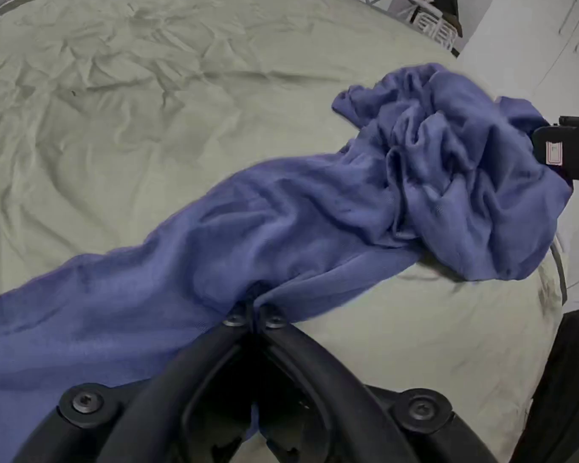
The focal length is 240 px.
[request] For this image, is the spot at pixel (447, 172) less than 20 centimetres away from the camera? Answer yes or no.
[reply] yes
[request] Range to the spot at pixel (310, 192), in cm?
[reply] 13.1 centimetres from the camera.
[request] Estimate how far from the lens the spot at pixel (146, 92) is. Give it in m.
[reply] The camera is 0.137 metres from the spot at pixel (146, 92).
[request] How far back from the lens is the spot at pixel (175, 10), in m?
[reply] Around 0.210 metres.
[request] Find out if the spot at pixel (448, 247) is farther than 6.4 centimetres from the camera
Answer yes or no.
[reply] yes
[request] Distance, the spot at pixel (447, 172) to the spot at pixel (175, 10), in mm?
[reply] It's about 379 millimetres.
